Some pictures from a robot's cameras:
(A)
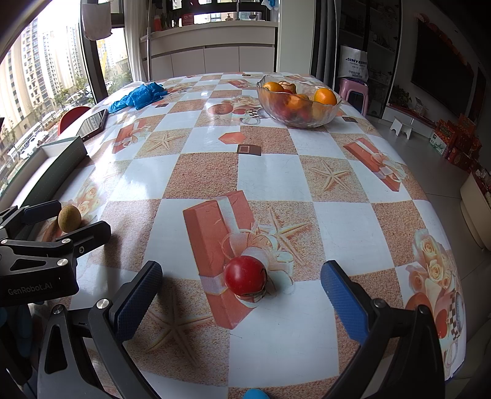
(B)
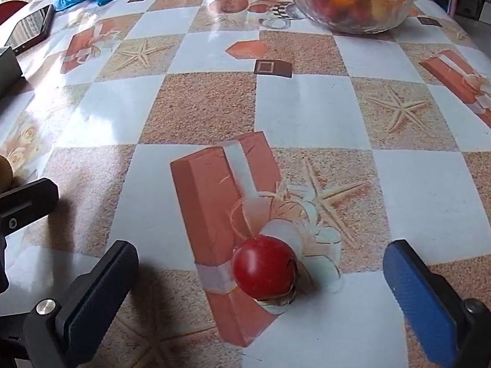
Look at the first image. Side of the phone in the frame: left.
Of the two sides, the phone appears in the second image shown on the left.
